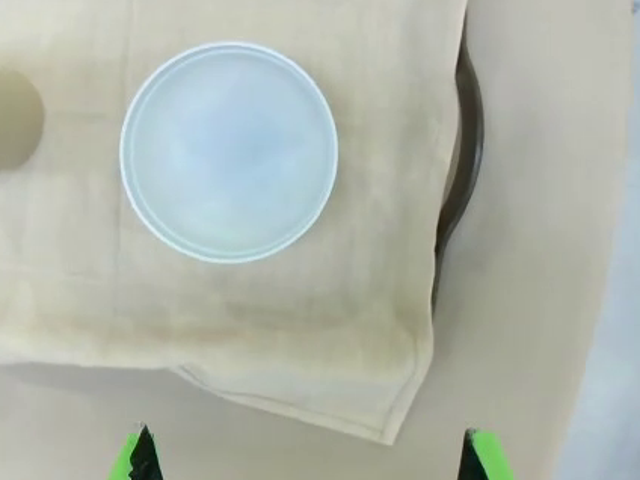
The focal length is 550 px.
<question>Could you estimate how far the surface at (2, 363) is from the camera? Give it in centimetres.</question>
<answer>35.6 cm.</answer>
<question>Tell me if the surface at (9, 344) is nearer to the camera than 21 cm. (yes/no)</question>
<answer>No.</answer>
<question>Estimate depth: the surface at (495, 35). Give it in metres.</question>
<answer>0.317 m.</answer>
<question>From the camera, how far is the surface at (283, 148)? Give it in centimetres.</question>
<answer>31.6 cm.</answer>
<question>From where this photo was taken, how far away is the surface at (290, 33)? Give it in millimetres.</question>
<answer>312 mm.</answer>
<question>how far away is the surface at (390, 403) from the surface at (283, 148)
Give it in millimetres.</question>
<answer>179 mm.</answer>
